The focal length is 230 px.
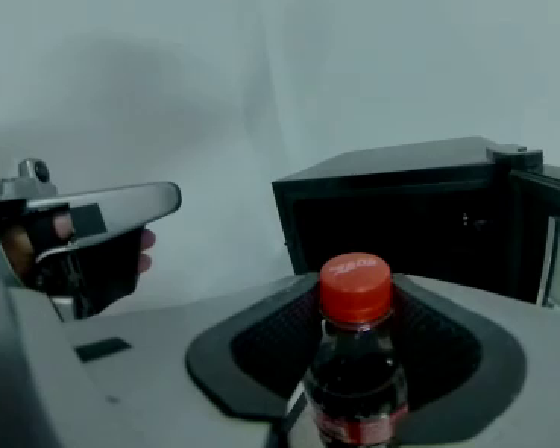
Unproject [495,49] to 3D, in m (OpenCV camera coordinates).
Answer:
(0.484, -0.395, 0.271)

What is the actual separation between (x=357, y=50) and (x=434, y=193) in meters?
0.490

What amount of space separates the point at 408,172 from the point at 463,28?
0.472 metres

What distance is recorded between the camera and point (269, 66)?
63.9 centimetres

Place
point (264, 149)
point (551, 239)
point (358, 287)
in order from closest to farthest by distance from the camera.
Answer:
point (358, 287) < point (551, 239) < point (264, 149)

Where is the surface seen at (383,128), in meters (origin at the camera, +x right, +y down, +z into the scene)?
(0.266, -0.250, 0.526)

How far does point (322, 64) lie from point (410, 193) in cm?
51.1

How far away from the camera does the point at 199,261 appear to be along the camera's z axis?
26.52 inches

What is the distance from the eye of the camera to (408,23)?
0.368 m

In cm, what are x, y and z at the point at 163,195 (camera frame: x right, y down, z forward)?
(-8.9, -1.8, 17.6)

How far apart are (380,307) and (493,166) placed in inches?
9.51

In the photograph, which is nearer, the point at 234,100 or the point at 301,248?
the point at 301,248

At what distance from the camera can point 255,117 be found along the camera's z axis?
738 millimetres

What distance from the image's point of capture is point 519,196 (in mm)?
146

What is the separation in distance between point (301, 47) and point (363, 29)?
0.201 m

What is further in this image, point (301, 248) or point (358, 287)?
point (301, 248)

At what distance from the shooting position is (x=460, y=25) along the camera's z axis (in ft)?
0.967

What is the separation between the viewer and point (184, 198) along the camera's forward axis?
0.630 m

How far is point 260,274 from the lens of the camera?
83.7 cm

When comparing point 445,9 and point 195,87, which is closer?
point 445,9

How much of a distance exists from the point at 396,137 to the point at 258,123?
461 mm

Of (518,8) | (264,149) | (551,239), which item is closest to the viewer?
(551,239)

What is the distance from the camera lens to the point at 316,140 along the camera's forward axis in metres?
0.654
